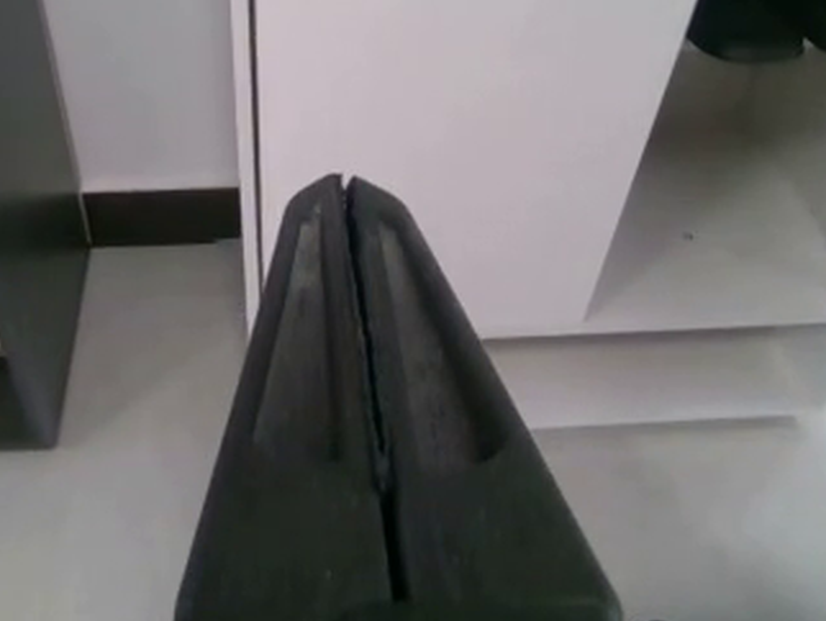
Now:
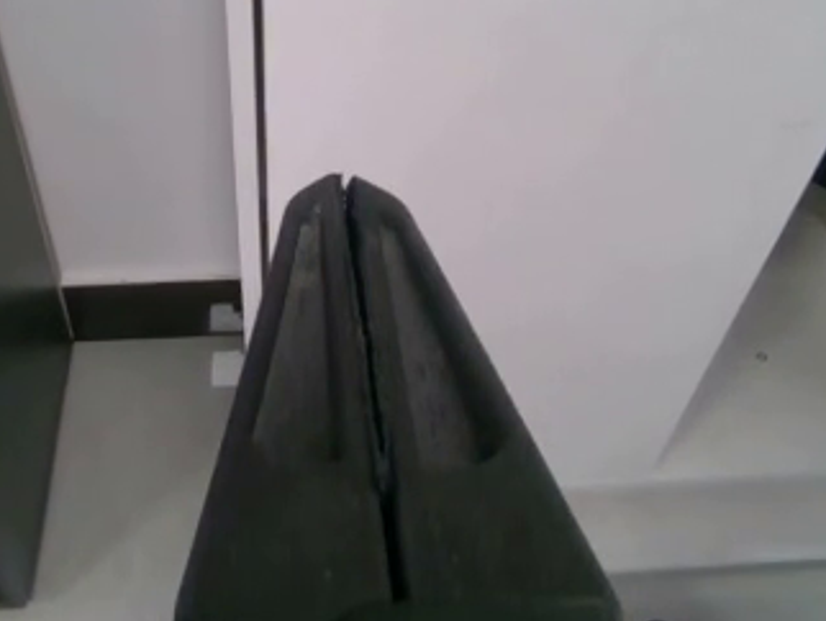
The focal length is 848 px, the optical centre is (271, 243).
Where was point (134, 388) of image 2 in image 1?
[145, 285]
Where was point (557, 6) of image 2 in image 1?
out of view
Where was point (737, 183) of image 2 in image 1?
[625, 35]
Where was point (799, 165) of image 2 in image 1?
[673, 19]
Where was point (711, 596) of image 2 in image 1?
[646, 448]
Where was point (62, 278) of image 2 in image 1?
[83, 185]
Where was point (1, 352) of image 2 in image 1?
[33, 224]
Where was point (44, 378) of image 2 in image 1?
[67, 266]
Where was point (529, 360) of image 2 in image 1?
[471, 200]
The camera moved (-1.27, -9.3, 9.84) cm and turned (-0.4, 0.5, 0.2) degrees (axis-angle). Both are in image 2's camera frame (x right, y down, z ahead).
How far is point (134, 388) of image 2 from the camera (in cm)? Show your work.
Same point in image 1: (145, 285)
Lens distortion: small
Without the rotation = (145, 285) rotated by (0.4, -0.5, -0.2) degrees = (138, 280)
Parallax in y = 280 - 388 = -108 px
Pixels from centre = 280 - 243 = 37 px
Depth = (focal length × move down - pixels from centre × move ahead) / parallax = (848 × (-9.3) - 37 × 9.84) / (-108) = (-7886.4 - 364.08) / (-108) = -8250.48 / (-108) = 76.4 cm
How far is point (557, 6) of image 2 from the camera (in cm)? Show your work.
Same point in image 1: out of view, so can't triangulate
Estimated depth ≈ 30.5 cm
